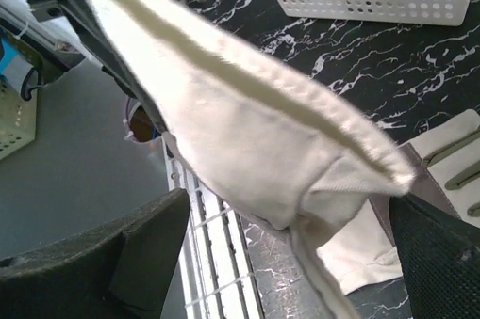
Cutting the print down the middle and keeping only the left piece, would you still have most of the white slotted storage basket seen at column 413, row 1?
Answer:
no
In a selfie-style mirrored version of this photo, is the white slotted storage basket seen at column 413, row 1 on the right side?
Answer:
no
